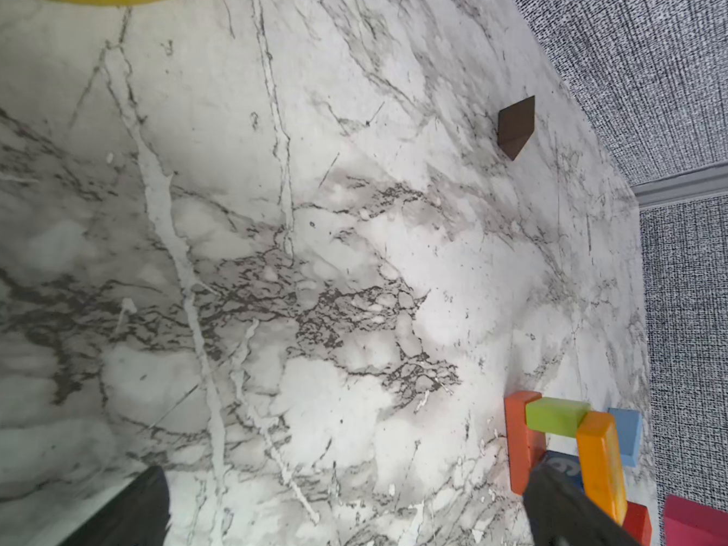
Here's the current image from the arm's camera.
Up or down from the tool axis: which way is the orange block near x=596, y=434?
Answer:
Down
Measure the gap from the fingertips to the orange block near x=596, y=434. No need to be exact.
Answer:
Around 7 inches
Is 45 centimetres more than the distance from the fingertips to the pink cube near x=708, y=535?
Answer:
Yep
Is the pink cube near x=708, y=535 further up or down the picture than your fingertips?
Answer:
Down
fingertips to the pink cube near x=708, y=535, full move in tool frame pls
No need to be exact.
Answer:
Right by 7 inches / down by 3 inches / forward by 1 inch
